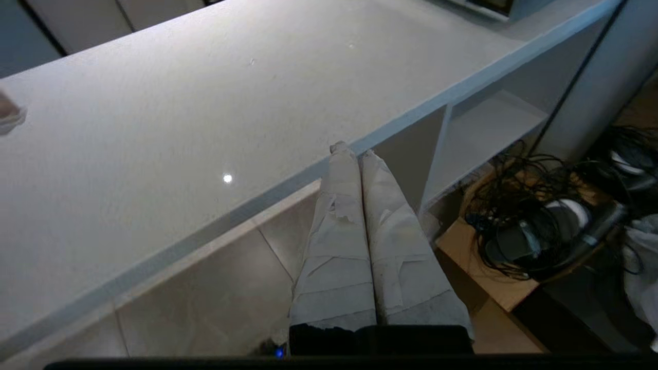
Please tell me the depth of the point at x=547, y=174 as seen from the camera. ~1.054 metres
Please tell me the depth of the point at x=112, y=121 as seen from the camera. ~0.573 metres
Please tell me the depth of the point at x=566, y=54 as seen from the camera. ~0.824 metres
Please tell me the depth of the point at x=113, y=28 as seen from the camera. ~1.686 metres
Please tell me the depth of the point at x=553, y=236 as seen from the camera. ~0.881 metres
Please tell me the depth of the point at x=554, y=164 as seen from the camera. ~1.069 metres
